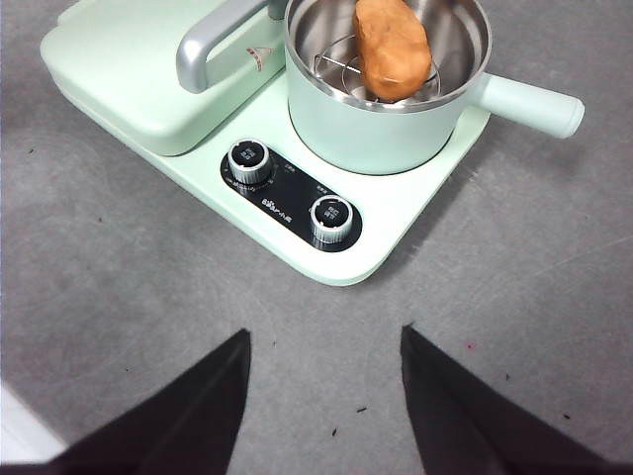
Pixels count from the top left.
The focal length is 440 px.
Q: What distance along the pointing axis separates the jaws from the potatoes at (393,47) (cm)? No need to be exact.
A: 26 cm
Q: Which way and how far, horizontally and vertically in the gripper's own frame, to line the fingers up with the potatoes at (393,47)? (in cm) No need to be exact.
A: 5 cm right, 8 cm up
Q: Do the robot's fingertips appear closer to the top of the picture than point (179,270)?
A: no
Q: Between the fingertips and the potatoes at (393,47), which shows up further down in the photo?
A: the fingertips
